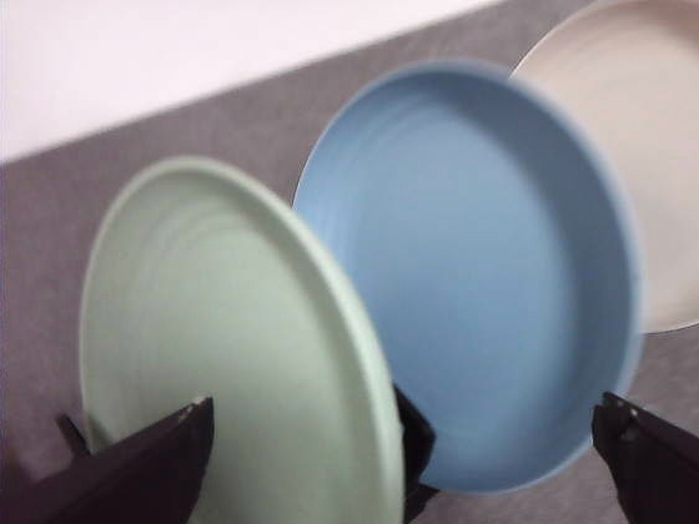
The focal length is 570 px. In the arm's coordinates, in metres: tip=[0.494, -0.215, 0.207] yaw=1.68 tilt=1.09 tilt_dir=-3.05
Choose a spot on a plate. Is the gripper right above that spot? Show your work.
Plate: at (468, 212)
Where the gripper would land: (403, 492)
Offset right in the picture ≈ 0.033 m
Offset up in the picture ≈ 0.150 m
Picture right, in the arm's axes = (cos(yaw), sin(yaw)) = (cos(1.68), sin(1.68)) = (-0.109, 0.994)
Picture up, in the arm's axes = (-sin(yaw), cos(yaw)) = (-0.994, -0.109)
Move = offset right · picture right + offset up · picture up = 0.033 · (-0.109, 0.994) + 0.150 · (-0.994, -0.109) = (-0.153, 0.016) m
Target = tip + move = (0.494, -0.215) + (-0.153, 0.016) = (0.341, -0.199) m
Distance to move = √((-0.153)² + 0.016²) = 0.154 m
Lined up (within 0.02 m)? 0.154 ≥ 0.02, so no
